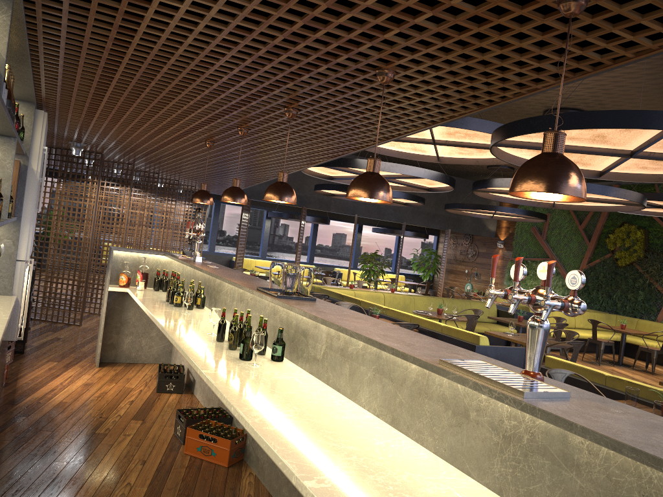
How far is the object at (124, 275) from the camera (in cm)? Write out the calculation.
Edge pixels: (127, 262), (124, 287)
Physical span ≈ 30.6 cm
Span in the image = √((127 − 124)² + (287 − 262)²) = 25 px
Focal length ≈ 570 px
Depth = focal length × physical span / span in the image = 570 × 30.6 / 25 = 697.7 cm
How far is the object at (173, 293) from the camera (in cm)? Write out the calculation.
Edge pixels: (177, 277), (170, 304)
Physical span ≈ 28.3 cm
Span in the image = √((177 − 170)² + (304 − 277)²) = 28 px
Depth = focal length × physical span / span in the image = 570 × 28.3 / 28 = 576.1 cm
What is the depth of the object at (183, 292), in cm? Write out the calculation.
Edge pixels: (182, 279), (183, 305)
Physical span ≈ 27.8 cm
Span in the image = √((183 − 182)² + (305 − 279)²) = 26 px
Depth = focal length × physical span / span in the image = 570 × 27.8 / 26 = 609.5 cm
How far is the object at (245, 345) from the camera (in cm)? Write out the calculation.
Edge pixels: (248, 325), (248, 360)
Physical span ≈ 23.0 cm
Span in the image = 360 − 325 = 35 px
Depth = focal length × physical span / span in the image = 570 × 23.0 / 35 = 374.6 cm
